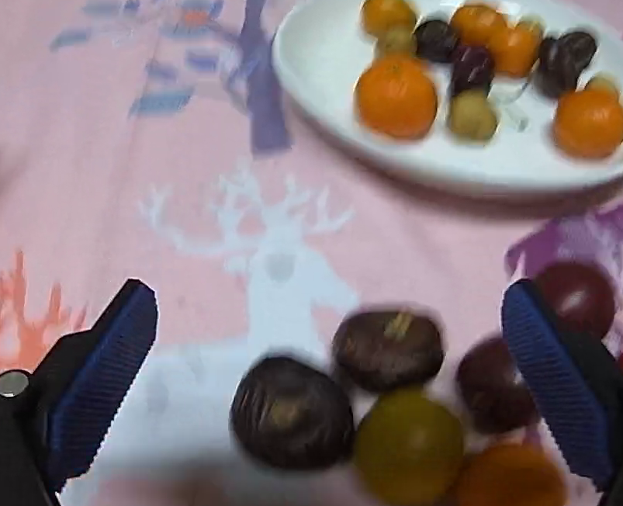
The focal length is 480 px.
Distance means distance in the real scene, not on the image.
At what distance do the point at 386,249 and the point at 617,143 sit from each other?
0.14m

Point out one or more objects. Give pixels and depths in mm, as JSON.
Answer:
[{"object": "small orange", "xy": [510, 493], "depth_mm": 125}, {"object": "olive-green fruit", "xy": [409, 445], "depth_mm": 137}]

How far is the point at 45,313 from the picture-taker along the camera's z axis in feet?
0.64

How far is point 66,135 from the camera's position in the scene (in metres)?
0.26

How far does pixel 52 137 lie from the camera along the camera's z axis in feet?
0.86

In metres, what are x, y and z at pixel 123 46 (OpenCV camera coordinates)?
(-0.147, -0.152, 0.323)

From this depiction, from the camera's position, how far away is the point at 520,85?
11.09 inches

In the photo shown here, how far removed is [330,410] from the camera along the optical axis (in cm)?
15.6

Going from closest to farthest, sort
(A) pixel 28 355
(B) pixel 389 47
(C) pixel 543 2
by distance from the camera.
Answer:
(A) pixel 28 355 < (B) pixel 389 47 < (C) pixel 543 2

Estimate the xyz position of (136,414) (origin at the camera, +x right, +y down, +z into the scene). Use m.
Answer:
(-0.068, 0.066, 0.173)

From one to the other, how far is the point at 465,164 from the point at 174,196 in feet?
0.50

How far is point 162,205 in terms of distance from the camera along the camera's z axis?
23.5 cm

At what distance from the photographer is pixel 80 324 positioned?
0.635 ft

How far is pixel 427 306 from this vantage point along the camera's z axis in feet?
0.65

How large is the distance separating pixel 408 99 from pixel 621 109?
0.402ft

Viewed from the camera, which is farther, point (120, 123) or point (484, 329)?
point (120, 123)

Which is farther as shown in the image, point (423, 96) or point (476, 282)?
point (423, 96)

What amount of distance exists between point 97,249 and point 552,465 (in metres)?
0.21
